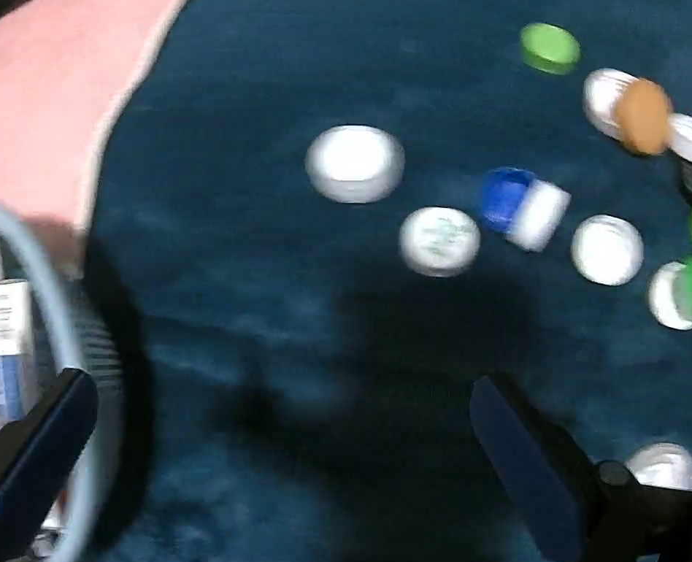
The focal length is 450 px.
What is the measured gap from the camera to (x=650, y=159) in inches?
7.74

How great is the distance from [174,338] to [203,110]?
0.145 m

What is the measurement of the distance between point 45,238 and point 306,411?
0.747 feet

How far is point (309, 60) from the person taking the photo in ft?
0.836

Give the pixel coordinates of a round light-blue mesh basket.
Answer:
[79, 315]

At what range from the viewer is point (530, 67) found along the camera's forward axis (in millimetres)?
222

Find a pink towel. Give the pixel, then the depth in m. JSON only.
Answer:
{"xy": [51, 74], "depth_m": 0.310}

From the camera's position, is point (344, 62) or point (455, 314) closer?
point (455, 314)

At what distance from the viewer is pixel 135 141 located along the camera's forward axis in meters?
0.271

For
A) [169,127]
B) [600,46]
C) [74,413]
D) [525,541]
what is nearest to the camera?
[74,413]

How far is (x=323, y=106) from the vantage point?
0.245 meters

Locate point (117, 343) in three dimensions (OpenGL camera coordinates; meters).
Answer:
(-0.138, -0.040, -0.249)

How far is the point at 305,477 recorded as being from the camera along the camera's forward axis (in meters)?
0.213

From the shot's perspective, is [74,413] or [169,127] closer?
[74,413]

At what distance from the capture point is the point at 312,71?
0.827 ft

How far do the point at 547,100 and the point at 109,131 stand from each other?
0.288 meters

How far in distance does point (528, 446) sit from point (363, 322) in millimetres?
136

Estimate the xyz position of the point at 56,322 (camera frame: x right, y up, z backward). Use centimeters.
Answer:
(-13.5, -2.2, -17.9)

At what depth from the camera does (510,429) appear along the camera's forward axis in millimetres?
93
